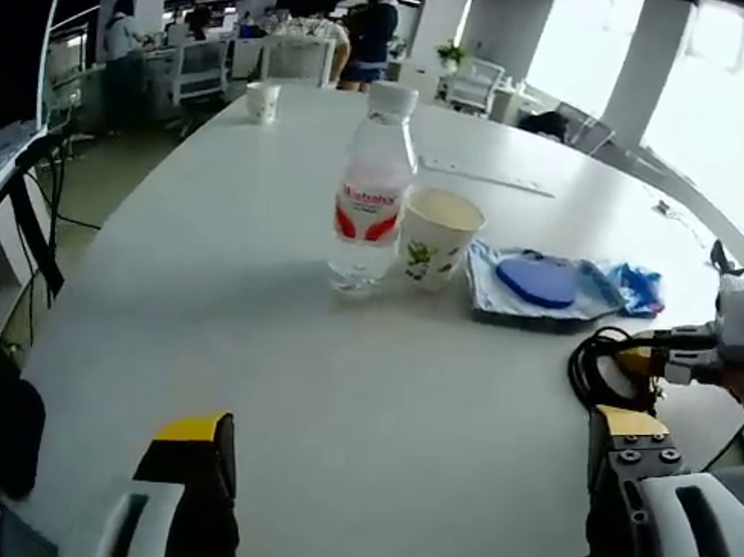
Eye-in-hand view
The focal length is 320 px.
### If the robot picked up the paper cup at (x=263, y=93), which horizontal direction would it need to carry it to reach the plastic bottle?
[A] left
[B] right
[B] right

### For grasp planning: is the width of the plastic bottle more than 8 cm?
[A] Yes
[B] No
[B] No

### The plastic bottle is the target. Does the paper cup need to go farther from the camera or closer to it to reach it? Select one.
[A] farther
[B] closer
[B] closer

